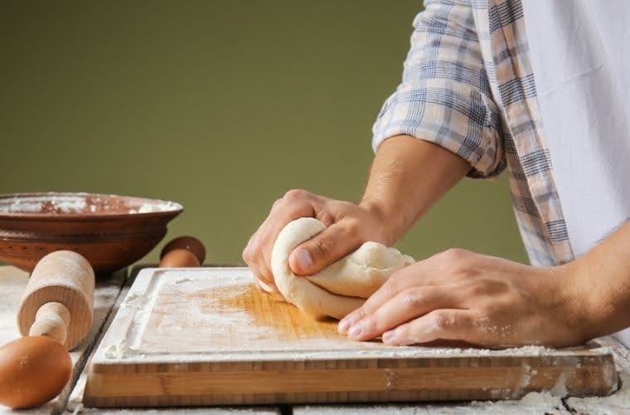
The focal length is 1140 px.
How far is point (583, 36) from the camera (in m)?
0.960
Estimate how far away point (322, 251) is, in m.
0.906
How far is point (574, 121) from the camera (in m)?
0.959
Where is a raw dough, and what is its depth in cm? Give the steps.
Position in the image: (334, 277)
Edges: (271, 269), (412, 262)
Span in the image = sqrt((412 - 271)^2 + (269 - 262)^2) = 141 px
Actual span: about 11.1 cm
Distance = focal length * actual span / span in the image = 1140 * 11.1 / 141 = 89.7 cm
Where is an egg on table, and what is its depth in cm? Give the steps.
Position in the image: (186, 246)
Edges: (164, 246), (205, 249)
Span in the image = sqrt((205 - 164)^2 + (249 - 246)^2) = 41 px
Actual span: about 4.3 cm
Distance = focal length * actual span / span in the image = 1140 * 4.3 / 41 = 119.6 cm
